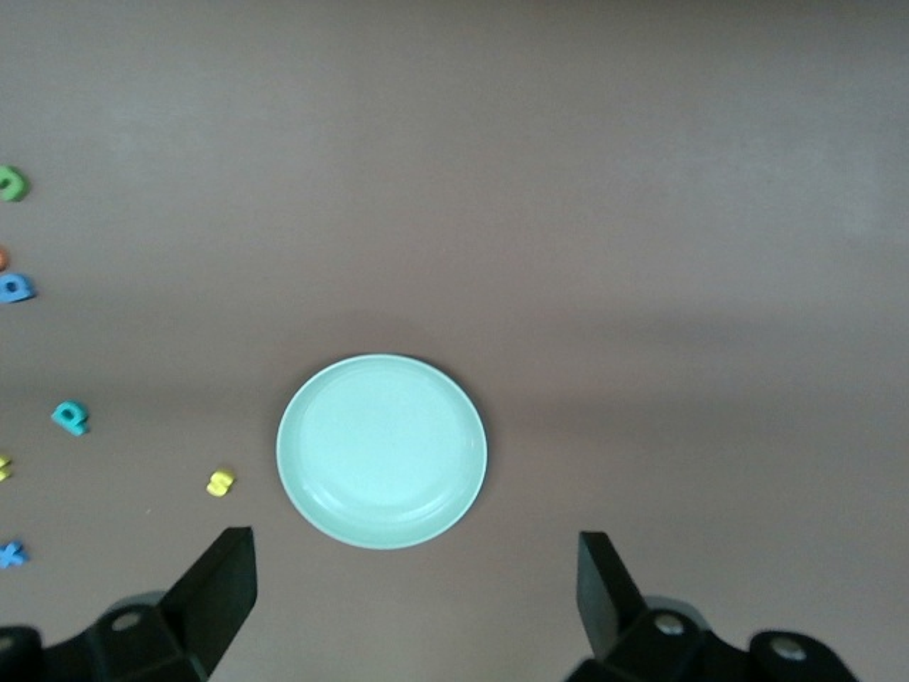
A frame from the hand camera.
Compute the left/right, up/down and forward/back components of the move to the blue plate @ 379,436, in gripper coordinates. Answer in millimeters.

left 61 millimeters; down 74 millimeters; forward 365 millimeters

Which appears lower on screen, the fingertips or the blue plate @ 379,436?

the fingertips

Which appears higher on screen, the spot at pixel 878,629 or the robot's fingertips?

the robot's fingertips

